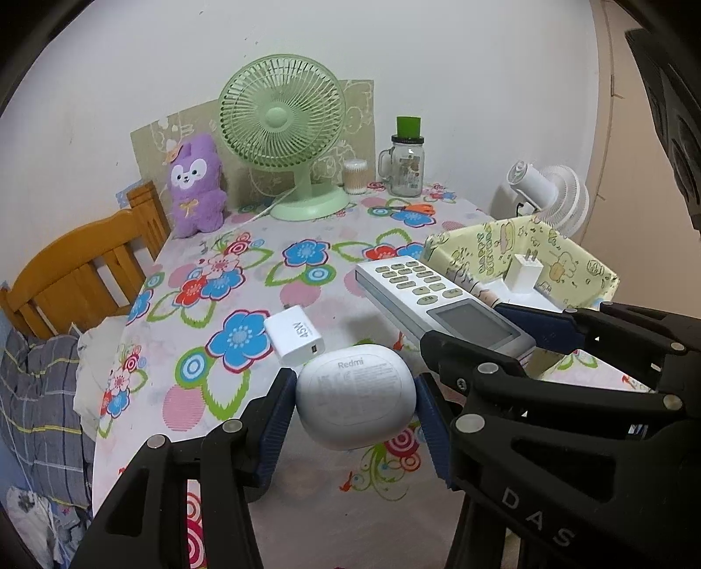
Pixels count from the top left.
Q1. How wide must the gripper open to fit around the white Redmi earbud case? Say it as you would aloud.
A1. Five centimetres.

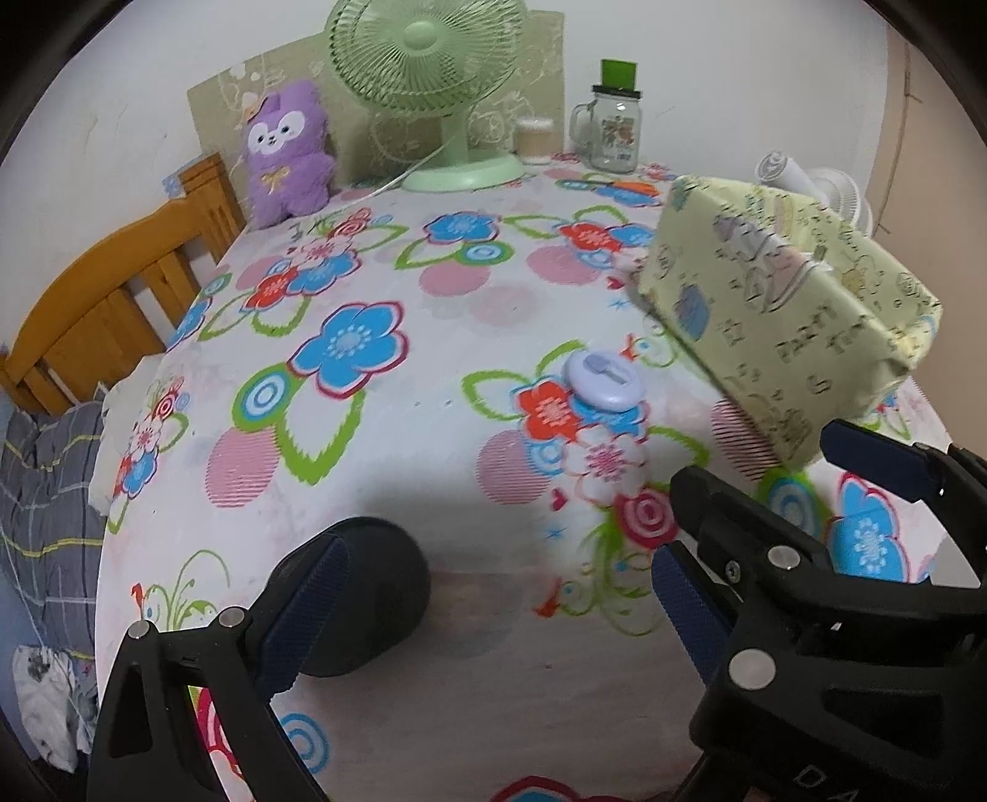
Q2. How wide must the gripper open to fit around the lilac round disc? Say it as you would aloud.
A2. Five centimetres.

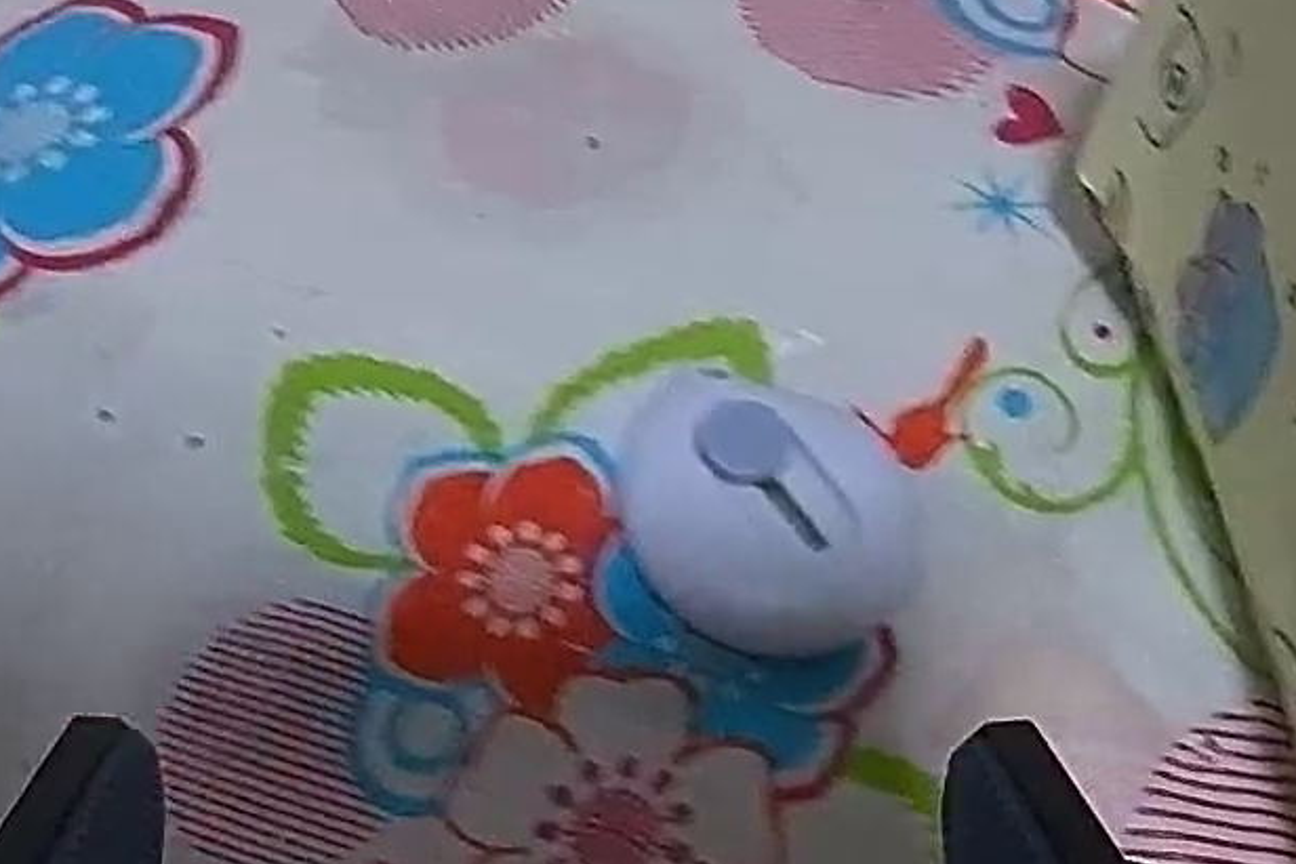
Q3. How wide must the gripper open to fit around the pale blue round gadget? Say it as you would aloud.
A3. Four centimetres.

